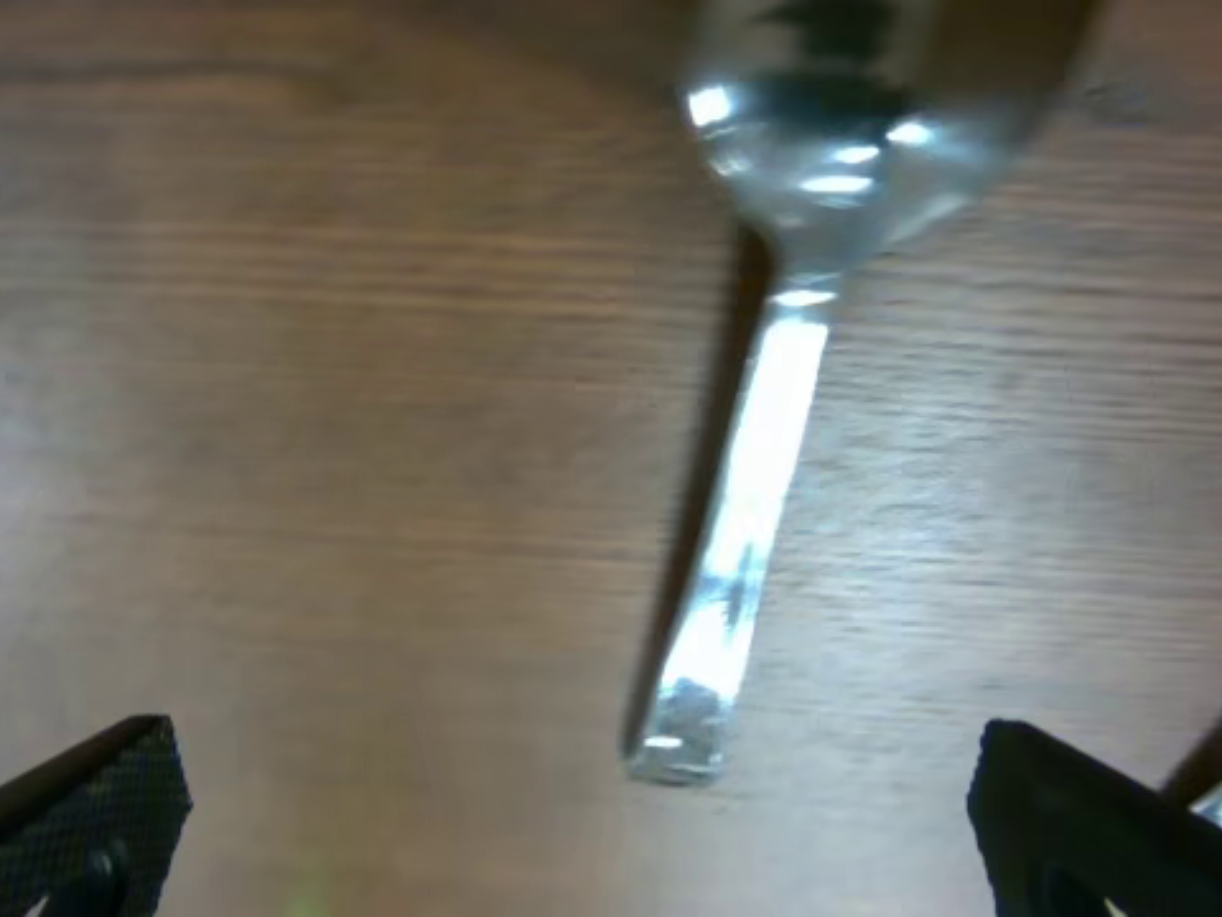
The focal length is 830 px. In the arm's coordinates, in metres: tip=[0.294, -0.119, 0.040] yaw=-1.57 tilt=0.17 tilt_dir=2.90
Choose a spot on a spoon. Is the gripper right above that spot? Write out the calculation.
Spoon: at (866, 103)
Going straight down, the gripper lands at: (581, 494)
Offset right in the image ≈ 0.033 m
Offset up in the image ≈ 0.062 m
Image right, in the arm's axes = (cos(yaw), sin(yaw)) = (cos(-1.57), sin(-1.57)) = (0.001, -1.000)
Image up, in the arm's axes = (-sin(yaw), cos(yaw)) = (1.000, 0.001)
Move = offset right × image right + offset up × image up = 0.033 × (0.001, -1.000) + 0.062 × (1.000, 0.001) = (0.062, -0.033) m
Target = tip + move = (0.294, -0.119) + (0.062, -0.033) = (0.356, -0.152) m
Distance to move = √(0.062² + (-0.033)²) = 0.070 m
Lined up (within 0.02 m)? 0.070 ≥ 0.02, so no
